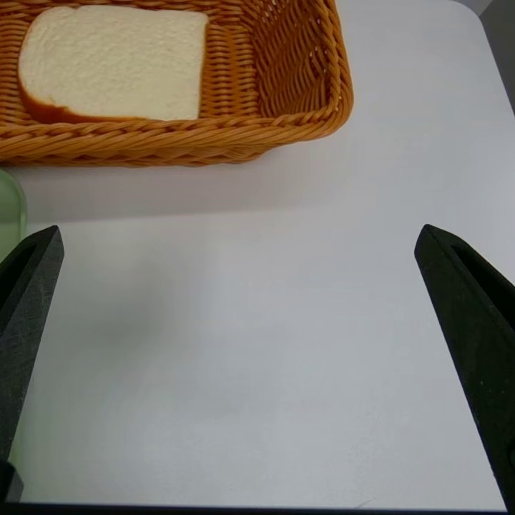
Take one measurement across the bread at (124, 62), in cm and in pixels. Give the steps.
True size: about 13.2 cm
Endpoints: (18, 65), (203, 60)
Size in the image = sqrt((203 - 18)^2 + (65 - 60)^2) = 185 px
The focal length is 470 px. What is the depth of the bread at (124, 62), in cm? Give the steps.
Distance = focal length * true size / size in the image = 470 * 13.2 / 185 = 33.5 cm
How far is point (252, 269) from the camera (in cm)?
33.1
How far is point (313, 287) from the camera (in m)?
0.33
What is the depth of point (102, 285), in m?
0.32
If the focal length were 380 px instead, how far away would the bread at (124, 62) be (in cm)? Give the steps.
Distance = focal length * true size / size in the image = 380 * 13.2 / 185 = 27.1 cm
